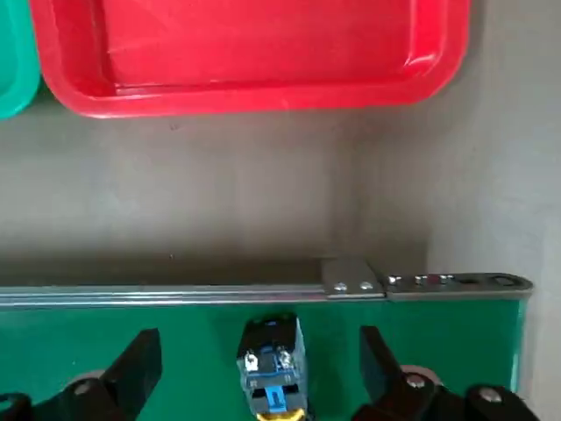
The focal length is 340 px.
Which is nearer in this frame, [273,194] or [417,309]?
[417,309]

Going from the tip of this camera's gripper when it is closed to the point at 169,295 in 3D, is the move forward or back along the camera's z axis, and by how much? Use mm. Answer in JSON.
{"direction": "forward", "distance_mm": 51}

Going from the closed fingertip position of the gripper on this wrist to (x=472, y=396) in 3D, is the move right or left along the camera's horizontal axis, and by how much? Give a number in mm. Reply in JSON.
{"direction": "right", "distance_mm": 60}

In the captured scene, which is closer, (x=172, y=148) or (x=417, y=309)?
(x=417, y=309)

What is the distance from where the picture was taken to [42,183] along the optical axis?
0.261 meters

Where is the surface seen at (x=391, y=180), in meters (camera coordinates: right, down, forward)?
(0.079, -0.023, 0.244)

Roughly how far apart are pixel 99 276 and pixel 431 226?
0.262 metres

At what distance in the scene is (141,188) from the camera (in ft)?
0.842

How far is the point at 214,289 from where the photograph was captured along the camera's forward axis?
21.1 centimetres

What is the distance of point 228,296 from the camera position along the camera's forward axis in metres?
0.203

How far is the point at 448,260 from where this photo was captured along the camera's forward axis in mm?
253

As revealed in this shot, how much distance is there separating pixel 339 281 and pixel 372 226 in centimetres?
6.4

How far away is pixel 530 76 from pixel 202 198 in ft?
0.795

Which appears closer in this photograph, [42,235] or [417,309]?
[417,309]

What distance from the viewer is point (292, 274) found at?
0.262 metres

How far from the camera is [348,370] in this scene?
0.201 metres

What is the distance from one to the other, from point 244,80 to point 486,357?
0.230 m

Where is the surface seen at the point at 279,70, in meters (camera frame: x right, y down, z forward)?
(-0.002, -0.097, 0.232)

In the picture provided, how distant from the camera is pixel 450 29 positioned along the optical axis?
7.74 inches

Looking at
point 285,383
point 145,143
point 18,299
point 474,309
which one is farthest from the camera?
point 145,143

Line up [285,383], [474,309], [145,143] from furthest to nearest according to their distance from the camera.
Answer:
[145,143]
[474,309]
[285,383]

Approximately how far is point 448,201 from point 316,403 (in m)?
0.164

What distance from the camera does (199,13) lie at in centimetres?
22.9

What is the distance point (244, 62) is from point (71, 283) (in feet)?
0.727

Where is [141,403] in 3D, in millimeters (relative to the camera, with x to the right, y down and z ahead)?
(-50, 68, 120)

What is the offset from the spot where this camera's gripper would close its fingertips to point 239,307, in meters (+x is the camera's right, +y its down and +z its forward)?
(-0.016, 0.001, 0.043)

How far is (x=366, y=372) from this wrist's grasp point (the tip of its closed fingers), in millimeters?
50
